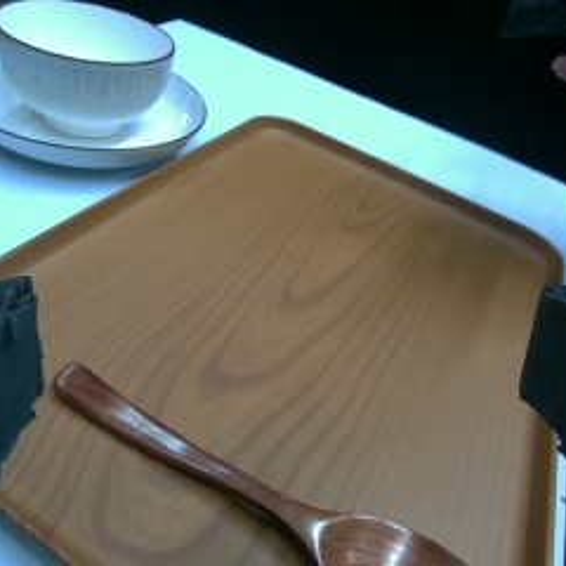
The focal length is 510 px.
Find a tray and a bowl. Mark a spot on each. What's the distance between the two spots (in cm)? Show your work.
Tray: pixel (293, 298), depth ≈ 28.9 cm
Bowl: pixel (64, 79), depth ≈ 30.3 cm
Offset in the image plane ≈ 18.7 cm
Depth offset = 30.3 − 28.9 = 1.4 cm
Distance = √(offset in the image plane² + depth offset²) = √(18.7² + 1.4²) = 18.8 cm
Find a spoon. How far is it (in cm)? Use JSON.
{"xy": [343, 536], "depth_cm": 18.6}
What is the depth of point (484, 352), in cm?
29.1
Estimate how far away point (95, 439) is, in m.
0.198
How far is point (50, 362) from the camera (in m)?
0.221
